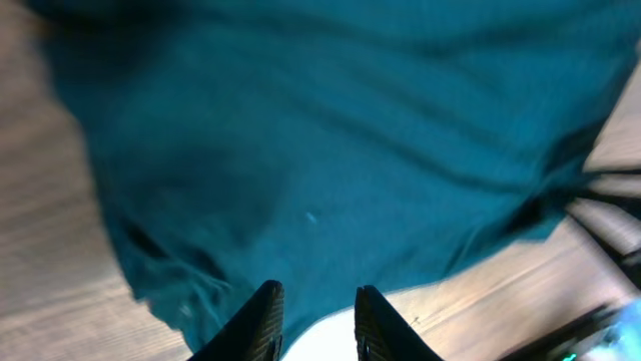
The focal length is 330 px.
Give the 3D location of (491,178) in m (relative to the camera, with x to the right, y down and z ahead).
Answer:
(0.128, -0.002, 0.246)

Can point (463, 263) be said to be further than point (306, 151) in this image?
Yes

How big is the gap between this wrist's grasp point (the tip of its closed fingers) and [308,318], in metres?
0.170

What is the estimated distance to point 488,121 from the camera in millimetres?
214

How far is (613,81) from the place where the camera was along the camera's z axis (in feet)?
0.787

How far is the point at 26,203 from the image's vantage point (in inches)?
5.39

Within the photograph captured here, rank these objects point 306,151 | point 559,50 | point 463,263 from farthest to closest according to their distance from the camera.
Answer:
point 463,263 → point 559,50 → point 306,151

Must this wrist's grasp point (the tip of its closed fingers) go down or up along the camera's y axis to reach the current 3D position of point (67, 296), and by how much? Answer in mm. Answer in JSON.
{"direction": "down", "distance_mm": 25}

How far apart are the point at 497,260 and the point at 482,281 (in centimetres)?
2.7

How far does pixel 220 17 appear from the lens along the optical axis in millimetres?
130

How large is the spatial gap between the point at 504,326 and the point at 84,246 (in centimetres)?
45.8

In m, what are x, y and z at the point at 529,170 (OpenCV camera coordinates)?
(0.165, -0.008, 0.258)

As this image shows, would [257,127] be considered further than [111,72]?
Yes

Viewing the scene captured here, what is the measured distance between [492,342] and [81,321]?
1.487 ft

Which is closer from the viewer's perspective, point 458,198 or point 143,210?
point 143,210

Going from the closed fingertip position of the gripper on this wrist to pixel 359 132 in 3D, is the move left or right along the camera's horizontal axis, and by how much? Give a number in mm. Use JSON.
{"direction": "right", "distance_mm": 22}

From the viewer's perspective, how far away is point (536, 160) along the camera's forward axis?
25.5 cm

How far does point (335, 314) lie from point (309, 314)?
24 mm

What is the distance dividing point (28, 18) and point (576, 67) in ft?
0.968

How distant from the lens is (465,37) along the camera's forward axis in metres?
0.177

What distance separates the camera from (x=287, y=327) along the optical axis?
245 millimetres

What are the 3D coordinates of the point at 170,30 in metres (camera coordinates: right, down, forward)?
(-0.059, -0.058, 0.125)

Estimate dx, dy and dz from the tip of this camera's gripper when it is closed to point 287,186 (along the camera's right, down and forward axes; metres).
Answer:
(-0.018, -0.031, 0.086)

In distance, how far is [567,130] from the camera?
250 mm

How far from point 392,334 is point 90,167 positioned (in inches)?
5.56

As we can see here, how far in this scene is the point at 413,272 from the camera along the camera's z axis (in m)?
0.270

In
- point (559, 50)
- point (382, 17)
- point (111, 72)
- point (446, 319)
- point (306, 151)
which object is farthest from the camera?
point (446, 319)
